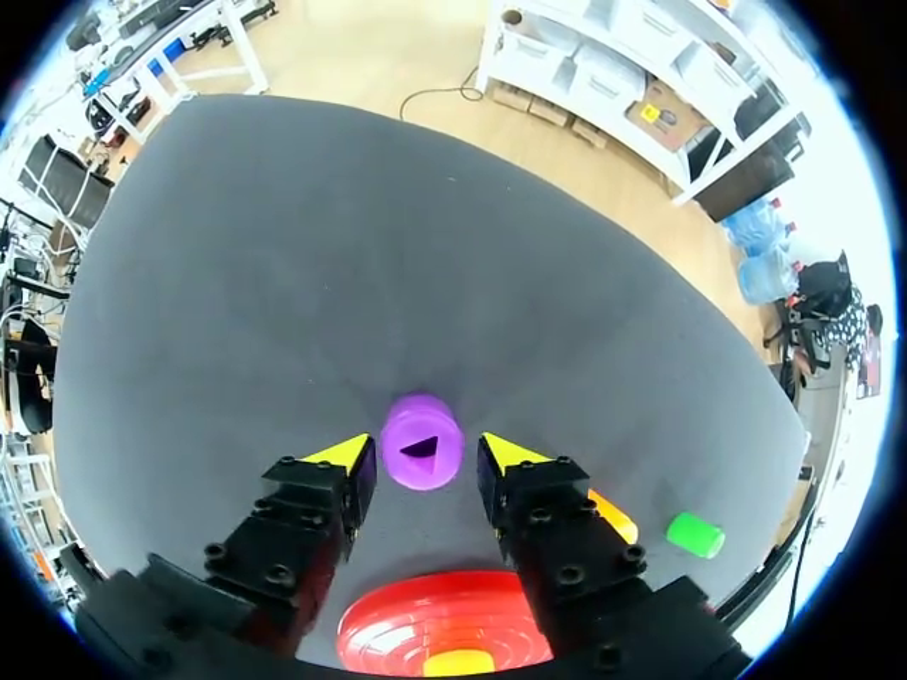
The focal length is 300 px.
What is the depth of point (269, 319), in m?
0.15
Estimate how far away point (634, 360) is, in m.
0.16
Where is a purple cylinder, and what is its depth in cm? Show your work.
Location: (423, 438)
Edges: (380, 442), (464, 442)
Size in pixels = 464 - 380 = 84 px
Actual size: about 3.0 cm
Depth = focal length * actual size / size in pixels = 300 * 3.0 / 84 = 10.7 cm
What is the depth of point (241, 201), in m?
0.16
